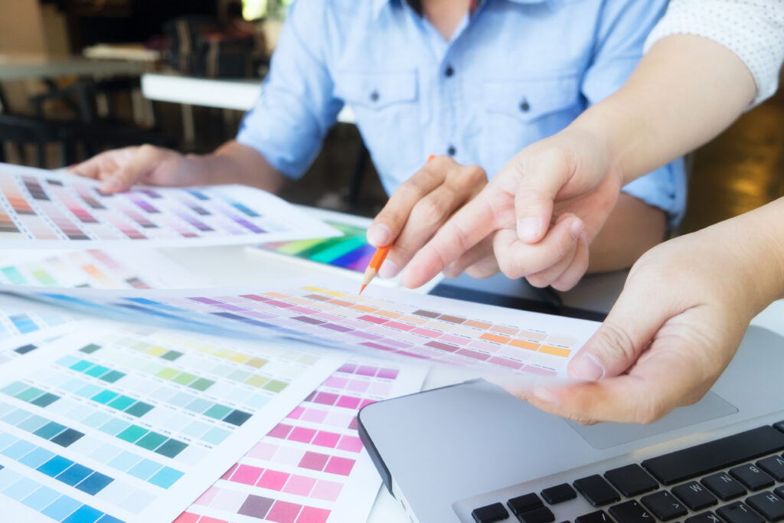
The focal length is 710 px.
* **camera-to-rainbow color swatch sheet at 363,325 distance:** 0.359 metres
* **longest side of the rainbow color swatch sheet at 363,325:** 0.283 metres
* **the black key at 631,480 distance from lens:** 0.316 metres
